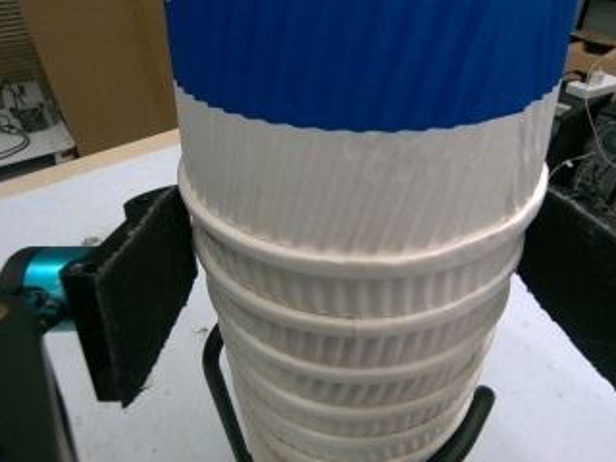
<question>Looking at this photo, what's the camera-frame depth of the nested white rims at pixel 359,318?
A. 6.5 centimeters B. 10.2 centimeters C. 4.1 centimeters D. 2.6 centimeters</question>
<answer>A. 6.5 centimeters</answer>
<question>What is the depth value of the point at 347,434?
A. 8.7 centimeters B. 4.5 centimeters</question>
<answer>A. 8.7 centimeters</answer>
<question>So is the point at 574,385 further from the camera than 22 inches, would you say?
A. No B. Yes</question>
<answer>A. No</answer>
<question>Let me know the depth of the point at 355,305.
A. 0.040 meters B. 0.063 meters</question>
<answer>B. 0.063 meters</answer>
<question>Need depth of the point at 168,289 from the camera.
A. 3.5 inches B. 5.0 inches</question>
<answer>A. 3.5 inches</answer>
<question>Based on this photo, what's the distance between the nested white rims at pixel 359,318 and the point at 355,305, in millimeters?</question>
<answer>3 millimeters</answer>
